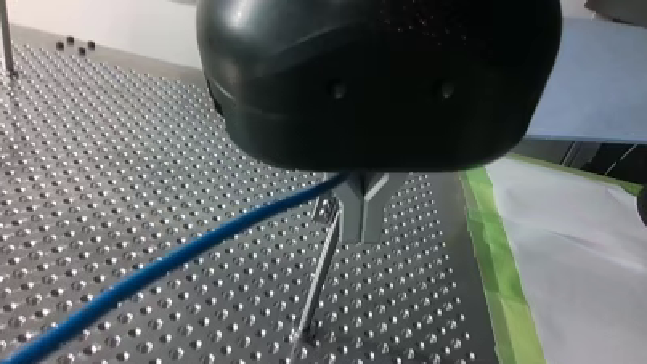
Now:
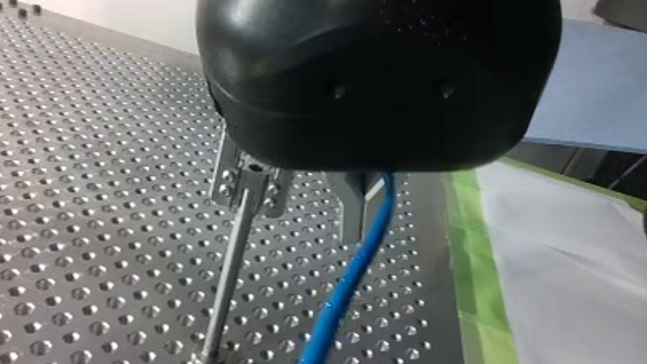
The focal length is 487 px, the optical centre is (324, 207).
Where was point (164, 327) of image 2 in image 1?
[266, 311]
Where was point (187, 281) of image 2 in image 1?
[273, 277]
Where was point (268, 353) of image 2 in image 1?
[344, 328]
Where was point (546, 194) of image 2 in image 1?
[550, 186]
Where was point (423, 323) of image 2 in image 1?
[457, 300]
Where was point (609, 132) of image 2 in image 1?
[604, 126]
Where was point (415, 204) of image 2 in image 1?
[438, 202]
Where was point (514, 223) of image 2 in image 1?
[524, 214]
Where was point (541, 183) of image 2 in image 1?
[546, 175]
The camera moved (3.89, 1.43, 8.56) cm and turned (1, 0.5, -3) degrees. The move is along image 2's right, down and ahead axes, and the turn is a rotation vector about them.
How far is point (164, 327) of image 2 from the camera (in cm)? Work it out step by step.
Match in image 1: (266, 311)
Lens distortion: small
Corrected for the turn = (266, 311) rotated by (-1, -0.5, 3) degrees = (256, 317)
Disparity in x = 256 - 164 = 92 px
Pixels from centre = 256 - 324 = -68 px
Depth = (focal length × move right - pixels from centre × move ahead) / disparity = (487 × 3.89 - (-68) × 8.56) / 92 = (1894.43 - (-582.08)) / 92 = 2476.51 / 92 = 26.9 cm
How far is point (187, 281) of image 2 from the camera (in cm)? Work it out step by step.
Match in image 1: (273, 277)
Lens distortion: small
Corrected for the turn = (273, 277) rotated by (-1, -0.5, 3) degrees = (265, 283)
Disparity in x = 265 - 187 = 78 px
Pixels from centre = 265 - 324 = -59 px
Depth = (focal length × move right - pixels from centre × move ahead) / disparity = (487 × 3.89 - (-59) × 8.56) / 78 = (1894.43 - (-505.04)) / 78 = 2399.47 / 78 = 30.8 cm
